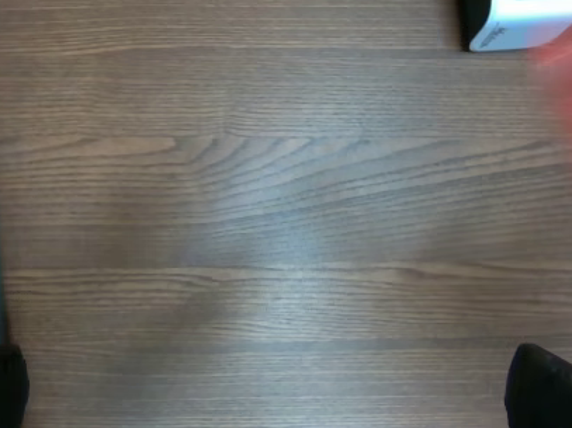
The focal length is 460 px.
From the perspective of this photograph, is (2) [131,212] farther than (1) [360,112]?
No

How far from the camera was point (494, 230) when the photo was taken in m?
0.459

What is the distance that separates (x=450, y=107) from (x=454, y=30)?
80 mm

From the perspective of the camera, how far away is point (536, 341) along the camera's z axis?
1.501 ft

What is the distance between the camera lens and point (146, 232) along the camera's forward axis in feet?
1.367

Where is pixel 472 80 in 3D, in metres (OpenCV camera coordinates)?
(0.187, -0.134, 0.466)

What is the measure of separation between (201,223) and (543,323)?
0.347 m

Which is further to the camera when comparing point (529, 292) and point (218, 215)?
point (529, 292)

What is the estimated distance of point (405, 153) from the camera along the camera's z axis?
45.3 centimetres

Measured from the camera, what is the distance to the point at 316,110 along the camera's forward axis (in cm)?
44.4

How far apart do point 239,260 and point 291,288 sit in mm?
55

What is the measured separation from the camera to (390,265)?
444 mm

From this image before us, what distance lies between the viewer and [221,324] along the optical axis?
42.1 centimetres

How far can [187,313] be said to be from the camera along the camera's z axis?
16.42 inches

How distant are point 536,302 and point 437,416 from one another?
0.483 feet

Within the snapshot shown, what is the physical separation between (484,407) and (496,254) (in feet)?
0.483

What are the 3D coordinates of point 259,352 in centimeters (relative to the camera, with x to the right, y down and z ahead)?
(-2.5, 12.9, 42.3)

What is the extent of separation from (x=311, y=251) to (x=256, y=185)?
3.19 inches

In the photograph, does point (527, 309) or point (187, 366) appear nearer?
point (187, 366)

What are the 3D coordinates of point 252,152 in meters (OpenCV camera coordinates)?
(-0.033, -0.059, 0.434)

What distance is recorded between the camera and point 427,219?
1.481 ft
